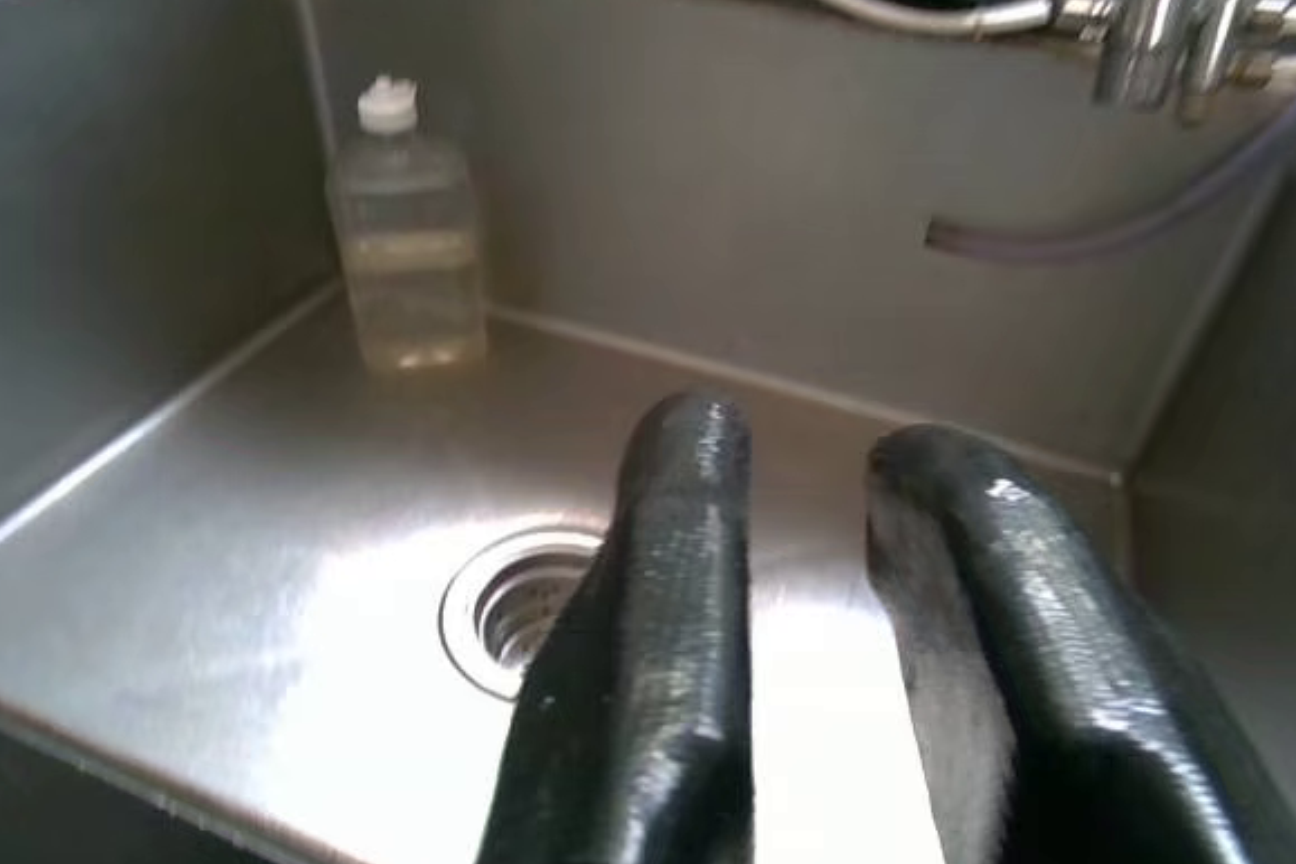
> is the bottle at (404, 202) over 10 cm wide
No
> Determine the length of the bottle at (404, 202). Tell me briefly.
Somewhere around 16 cm.
> Range to the drain at (504, 603)? Tell me briefly.
Roughly 43 cm from the viewpoint.
